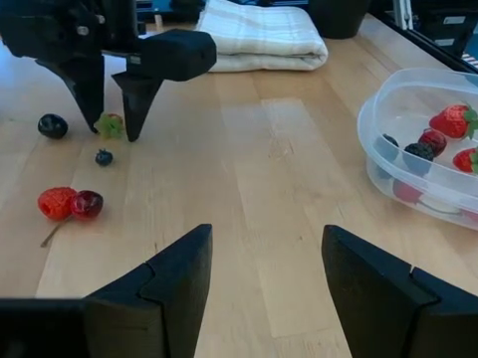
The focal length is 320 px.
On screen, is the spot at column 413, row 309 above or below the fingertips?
In the picture, the spot at column 413, row 309 is below the fingertips.
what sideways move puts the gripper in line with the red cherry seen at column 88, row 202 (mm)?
Something like 121 mm left.
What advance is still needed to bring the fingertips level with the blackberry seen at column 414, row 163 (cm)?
11.3 cm in the pointing direction.
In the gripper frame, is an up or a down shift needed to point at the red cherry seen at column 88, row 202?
Move down.
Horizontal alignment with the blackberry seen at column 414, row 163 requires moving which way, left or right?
My answer: right.
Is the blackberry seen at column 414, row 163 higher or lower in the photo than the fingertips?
In the photo, the blackberry seen at column 414, row 163 appears higher than the fingertips.
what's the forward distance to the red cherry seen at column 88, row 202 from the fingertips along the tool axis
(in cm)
Approximately 11.8 cm.
